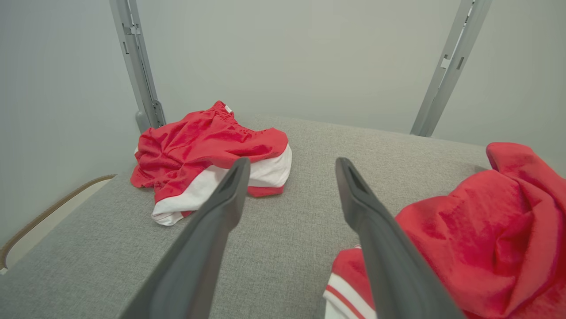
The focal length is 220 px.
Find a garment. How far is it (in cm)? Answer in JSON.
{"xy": [185, 165], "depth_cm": 23.8}
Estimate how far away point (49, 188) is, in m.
0.470
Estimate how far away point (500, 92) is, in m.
0.616
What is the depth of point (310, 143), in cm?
37.2
